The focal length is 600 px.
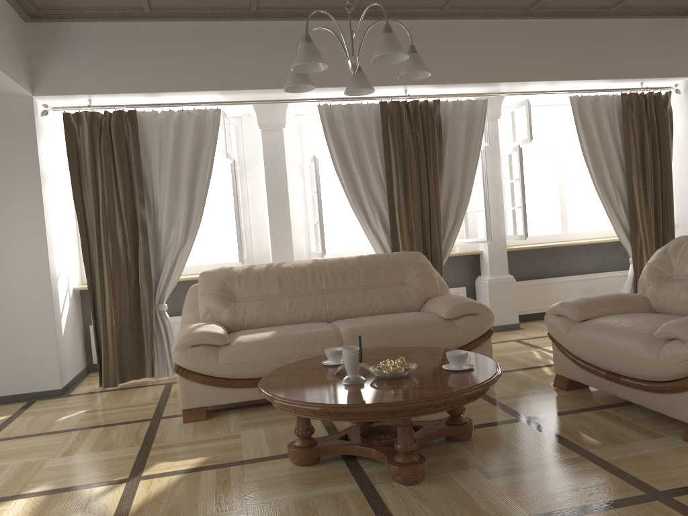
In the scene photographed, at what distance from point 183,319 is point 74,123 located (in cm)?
182

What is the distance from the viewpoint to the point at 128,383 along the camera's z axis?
4846 millimetres

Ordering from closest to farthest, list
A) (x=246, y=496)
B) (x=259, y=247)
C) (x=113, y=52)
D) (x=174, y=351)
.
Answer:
(x=246, y=496)
(x=174, y=351)
(x=113, y=52)
(x=259, y=247)

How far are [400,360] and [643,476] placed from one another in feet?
3.58

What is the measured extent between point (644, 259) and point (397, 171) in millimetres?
2574

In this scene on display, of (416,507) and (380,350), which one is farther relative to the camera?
(380,350)

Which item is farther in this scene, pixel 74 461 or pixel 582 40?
pixel 582 40

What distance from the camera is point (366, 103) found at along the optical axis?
17.1 feet

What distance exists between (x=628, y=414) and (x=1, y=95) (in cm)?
470

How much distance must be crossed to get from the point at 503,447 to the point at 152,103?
3692 mm

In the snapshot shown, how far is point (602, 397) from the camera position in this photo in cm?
347

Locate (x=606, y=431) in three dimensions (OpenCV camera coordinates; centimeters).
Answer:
(128, 85, 292)

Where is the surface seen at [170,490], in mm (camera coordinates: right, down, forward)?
(-767, 1026, 2633)

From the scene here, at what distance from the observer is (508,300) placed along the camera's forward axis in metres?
5.86

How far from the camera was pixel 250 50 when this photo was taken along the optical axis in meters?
4.83

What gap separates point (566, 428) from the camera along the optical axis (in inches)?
118

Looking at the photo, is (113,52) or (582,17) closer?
(113,52)

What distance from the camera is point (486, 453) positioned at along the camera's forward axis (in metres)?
2.76

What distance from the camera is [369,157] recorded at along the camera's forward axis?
5.21m

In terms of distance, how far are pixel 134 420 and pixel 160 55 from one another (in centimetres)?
278

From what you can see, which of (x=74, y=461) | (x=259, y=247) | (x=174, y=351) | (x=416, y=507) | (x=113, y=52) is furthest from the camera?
(x=259, y=247)

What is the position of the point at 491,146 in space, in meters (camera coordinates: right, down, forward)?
(1.45, -1.09, 5.85)

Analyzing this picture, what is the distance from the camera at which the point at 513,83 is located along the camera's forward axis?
5356mm
